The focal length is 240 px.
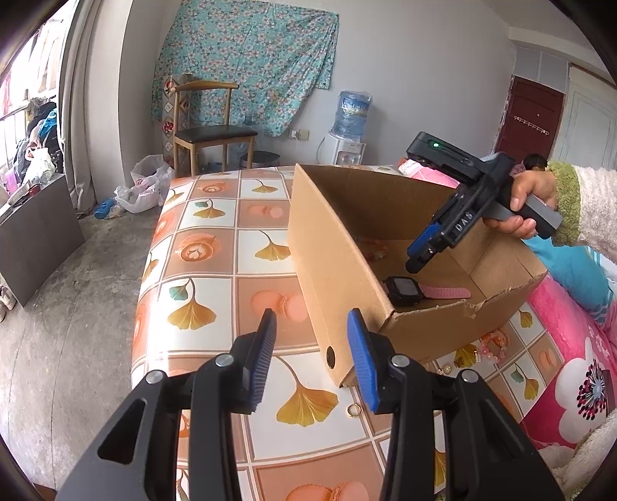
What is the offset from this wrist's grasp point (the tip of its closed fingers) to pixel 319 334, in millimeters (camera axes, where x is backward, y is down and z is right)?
(-87, 35, 10)

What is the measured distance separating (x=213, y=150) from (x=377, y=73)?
1.483m

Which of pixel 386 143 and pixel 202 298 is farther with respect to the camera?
pixel 386 143

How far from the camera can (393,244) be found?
371 millimetres

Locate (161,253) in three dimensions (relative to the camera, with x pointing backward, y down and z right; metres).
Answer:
(-0.293, -0.010, -0.211)

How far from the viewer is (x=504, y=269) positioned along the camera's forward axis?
0.272 m

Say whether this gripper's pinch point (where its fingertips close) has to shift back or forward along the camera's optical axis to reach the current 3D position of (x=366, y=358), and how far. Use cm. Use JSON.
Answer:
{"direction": "back", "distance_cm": 4.9}

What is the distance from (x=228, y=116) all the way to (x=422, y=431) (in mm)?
1692

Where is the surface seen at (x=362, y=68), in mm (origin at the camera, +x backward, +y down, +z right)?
(-1415, -1544, 426)

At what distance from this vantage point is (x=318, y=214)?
0.204 metres

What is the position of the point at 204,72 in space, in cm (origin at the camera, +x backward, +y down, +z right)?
(-120.2, -137.7, -76.9)

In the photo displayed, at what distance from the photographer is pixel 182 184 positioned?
1.519ft

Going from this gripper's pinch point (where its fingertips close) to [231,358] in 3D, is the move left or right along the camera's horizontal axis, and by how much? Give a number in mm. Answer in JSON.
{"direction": "left", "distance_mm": 28}

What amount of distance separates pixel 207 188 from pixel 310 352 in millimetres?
384

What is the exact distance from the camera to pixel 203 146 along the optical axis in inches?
40.25

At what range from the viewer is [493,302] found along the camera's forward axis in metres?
0.149

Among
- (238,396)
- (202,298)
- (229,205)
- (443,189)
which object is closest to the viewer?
(238,396)

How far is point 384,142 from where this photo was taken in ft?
6.210

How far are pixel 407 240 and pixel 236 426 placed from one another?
0.375 m

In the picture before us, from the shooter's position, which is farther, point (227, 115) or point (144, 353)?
point (227, 115)

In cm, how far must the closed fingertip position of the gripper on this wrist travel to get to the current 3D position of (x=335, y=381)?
9.4

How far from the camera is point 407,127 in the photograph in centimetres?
181.6

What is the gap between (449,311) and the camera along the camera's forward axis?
0.129 meters

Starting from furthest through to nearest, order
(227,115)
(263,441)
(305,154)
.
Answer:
(305,154) > (227,115) > (263,441)

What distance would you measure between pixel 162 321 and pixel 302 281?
162 mm

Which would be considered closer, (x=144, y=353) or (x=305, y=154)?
(x=144, y=353)

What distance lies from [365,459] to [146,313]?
10.38 inches
